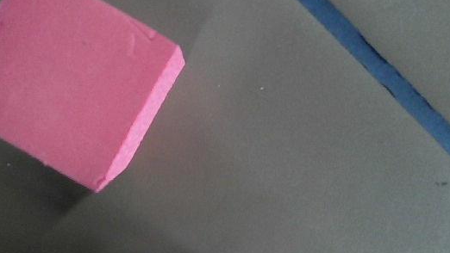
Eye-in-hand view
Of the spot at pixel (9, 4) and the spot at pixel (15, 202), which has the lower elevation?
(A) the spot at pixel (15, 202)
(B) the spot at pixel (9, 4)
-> (A) the spot at pixel (15, 202)
